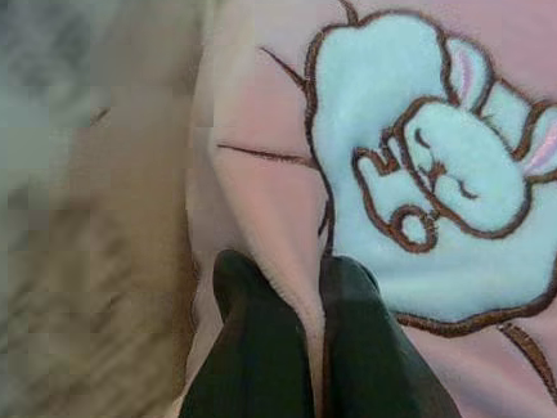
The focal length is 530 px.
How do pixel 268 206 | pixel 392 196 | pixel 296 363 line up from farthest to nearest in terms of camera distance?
pixel 392 196 > pixel 268 206 > pixel 296 363

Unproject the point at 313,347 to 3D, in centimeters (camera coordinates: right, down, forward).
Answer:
(0.5, 2.0, 7.4)

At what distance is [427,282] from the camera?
0.105 metres

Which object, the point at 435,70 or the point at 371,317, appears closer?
the point at 371,317

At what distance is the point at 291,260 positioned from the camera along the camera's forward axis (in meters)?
0.082

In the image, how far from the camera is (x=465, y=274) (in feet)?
0.351

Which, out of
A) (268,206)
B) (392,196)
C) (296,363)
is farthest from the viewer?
(392,196)

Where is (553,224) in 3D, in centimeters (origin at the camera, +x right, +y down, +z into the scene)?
(6.0, 0.3, 11.6)

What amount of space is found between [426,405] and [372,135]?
6.9cm

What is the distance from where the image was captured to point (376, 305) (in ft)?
0.248

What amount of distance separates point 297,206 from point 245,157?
0.044 ft

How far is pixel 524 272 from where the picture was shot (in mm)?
110

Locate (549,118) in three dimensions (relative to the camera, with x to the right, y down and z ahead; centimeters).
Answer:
(6.5, -2.1, 12.9)

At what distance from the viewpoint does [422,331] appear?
101 mm

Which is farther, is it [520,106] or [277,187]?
[520,106]

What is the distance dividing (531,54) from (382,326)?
0.330 feet

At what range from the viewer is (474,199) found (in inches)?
4.57

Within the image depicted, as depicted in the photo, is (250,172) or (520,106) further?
(520,106)

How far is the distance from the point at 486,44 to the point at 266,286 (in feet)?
0.313

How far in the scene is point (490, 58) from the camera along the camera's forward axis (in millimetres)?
135

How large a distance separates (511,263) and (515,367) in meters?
0.023

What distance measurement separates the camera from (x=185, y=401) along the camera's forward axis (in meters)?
0.064

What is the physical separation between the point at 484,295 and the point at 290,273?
0.160 ft
